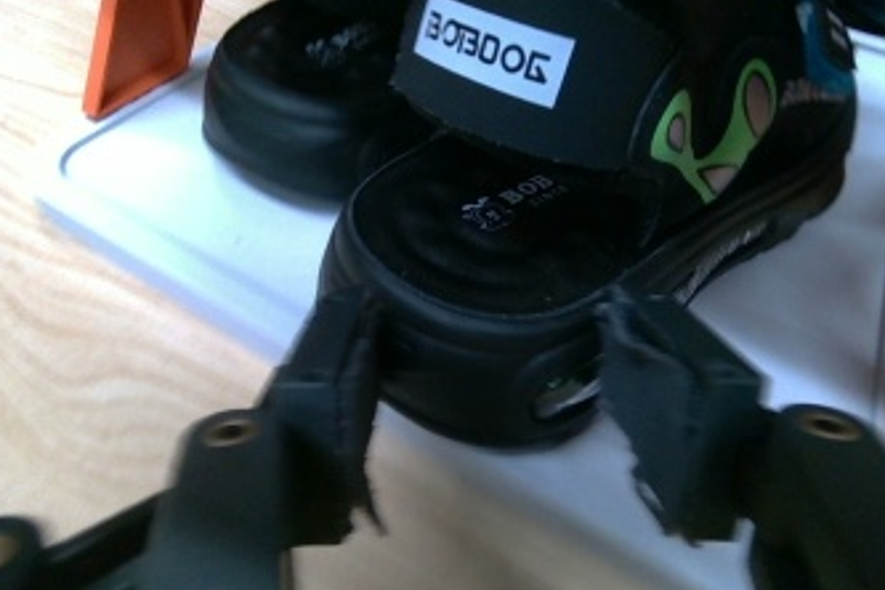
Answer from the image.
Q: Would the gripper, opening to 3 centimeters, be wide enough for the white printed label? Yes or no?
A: Yes
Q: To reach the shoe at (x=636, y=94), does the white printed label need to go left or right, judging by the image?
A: Right
